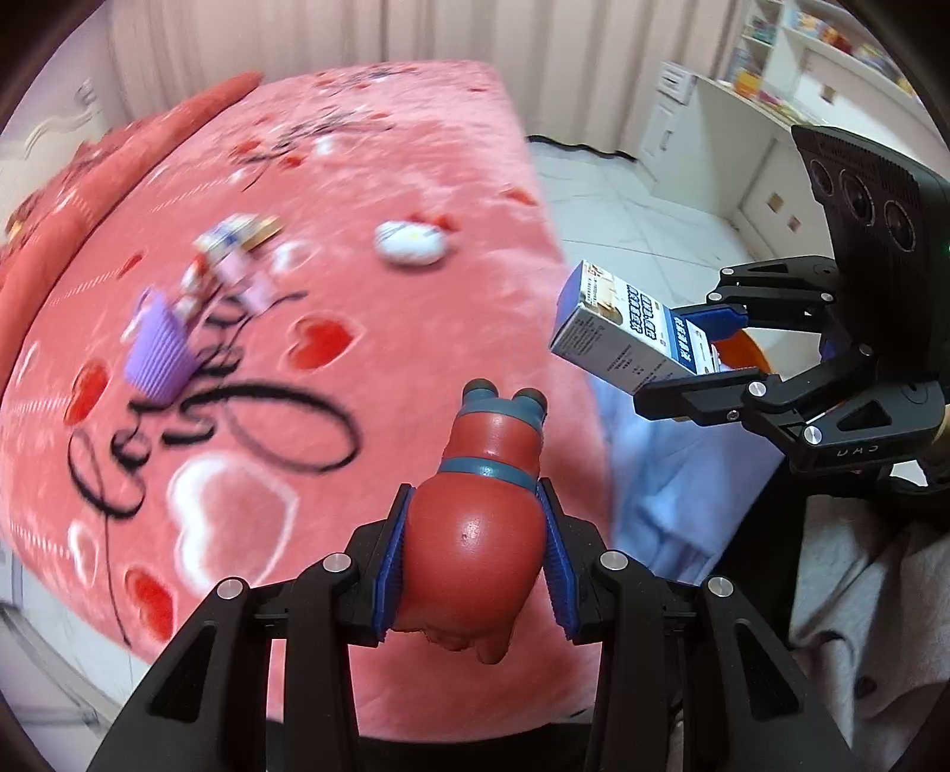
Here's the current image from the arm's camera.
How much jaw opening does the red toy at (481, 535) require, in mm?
About 37 mm, judging by the image.
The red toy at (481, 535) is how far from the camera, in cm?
Depth: 8.5 cm.
